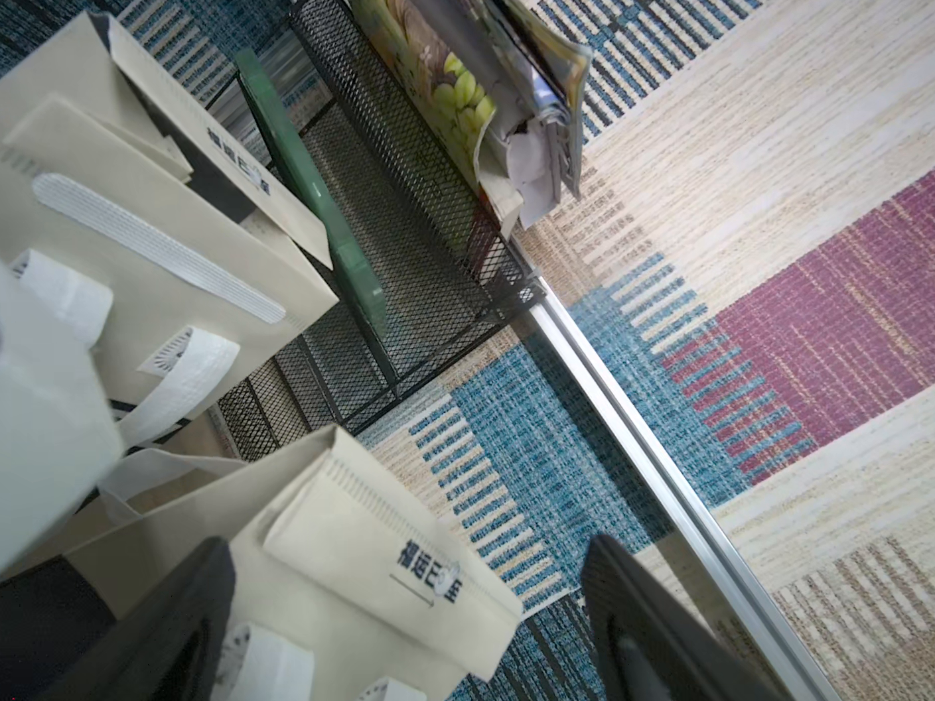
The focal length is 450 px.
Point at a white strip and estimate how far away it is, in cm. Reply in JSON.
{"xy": [58, 191], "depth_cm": 11.8}
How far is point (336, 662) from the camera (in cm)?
11.9
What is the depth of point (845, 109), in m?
0.401
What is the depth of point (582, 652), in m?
0.431
